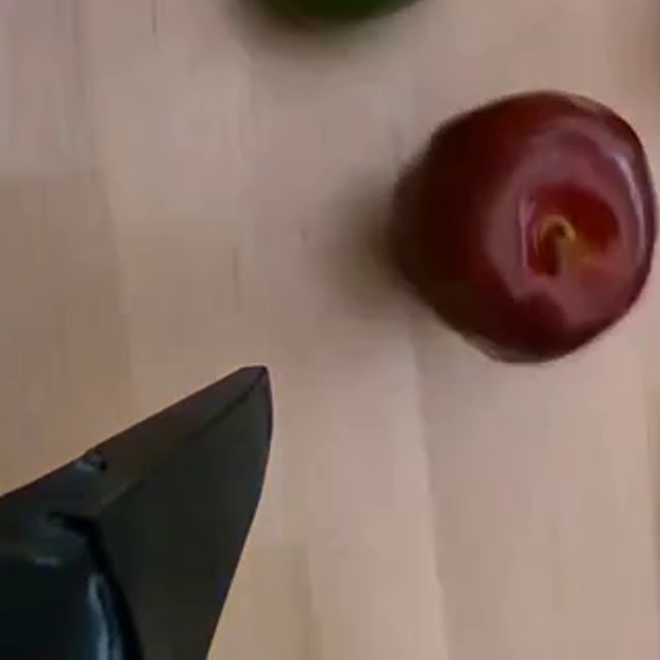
Q: How wide do my fingers need to spread to hold the dark red apple seen at (529, 225)? [centimeters] Digits only.
A: 6.9
Q: How far from the camera would you say the dark red apple seen at (529, 225) is? [centimeters] Digits only.
A: 16.7
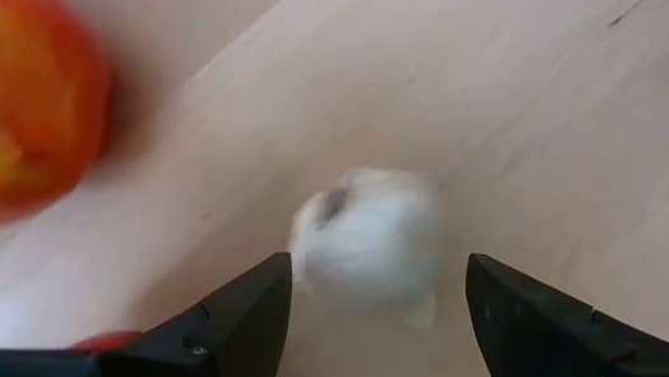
Q: How wide do my fingers need to spread to hold the small white mushroom seen at (372, 243)? [centimeters] Digits only.
A: 5.2
Q: How far from the camera would you say the small white mushroom seen at (372, 243) is? [centimeters] Digits only.
A: 14.3
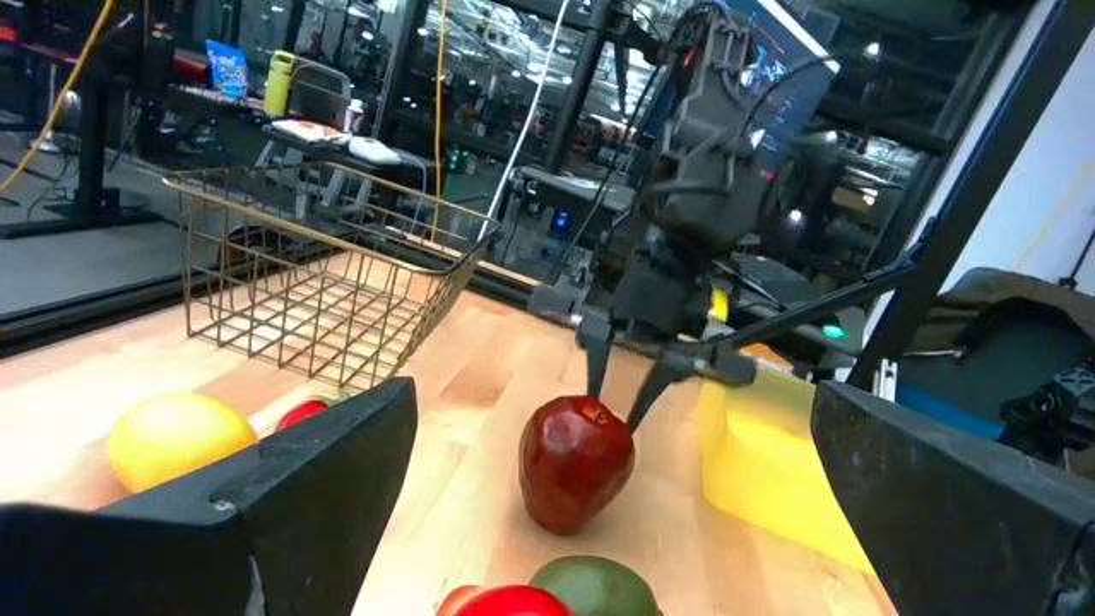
Q: How wide do my fingers need to spread to hold the apple seen at (575, 462)? [centimeters] Digits only.
A: 7.9
Q: How far from the camera would you say the apple seen at (575, 462) is? [centimeters] Digits only.
A: 33.5
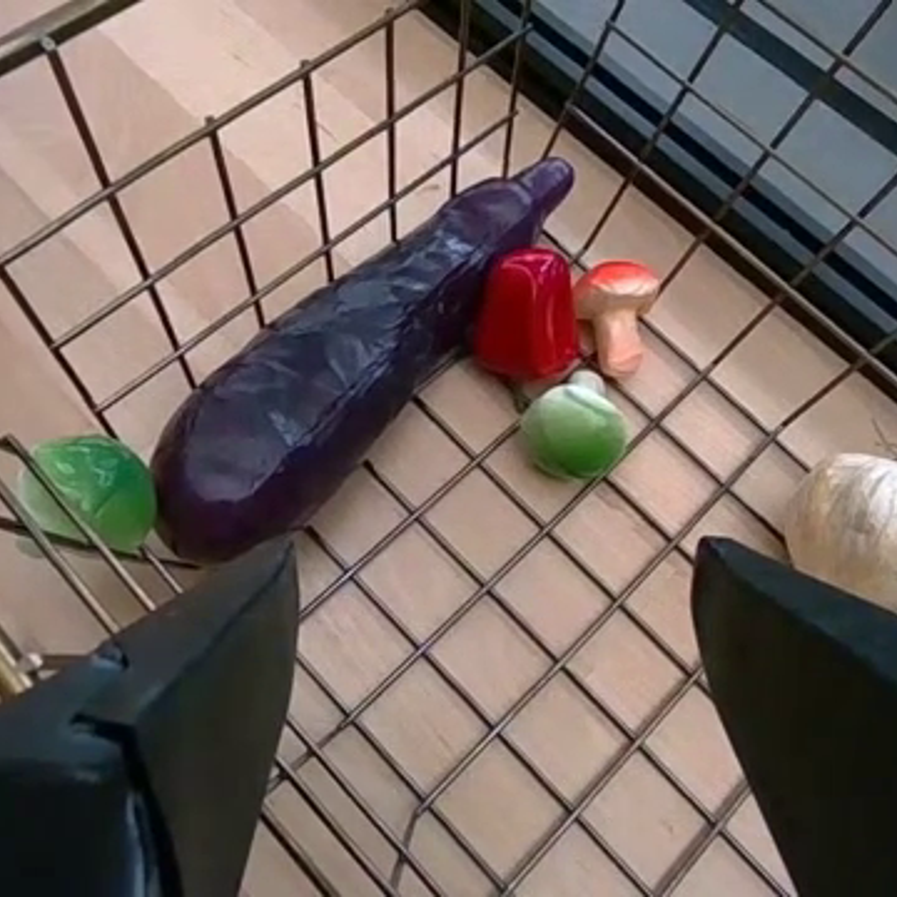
Q: How wide do my fingers need to spread to hold the purple eggplant seen at (340, 374)? [centimeters] Digits only.
A: 3.9
Q: How far from the camera would you say the mushroom seen at (616, 305) is? [centimeters] Digits only.
A: 25.7
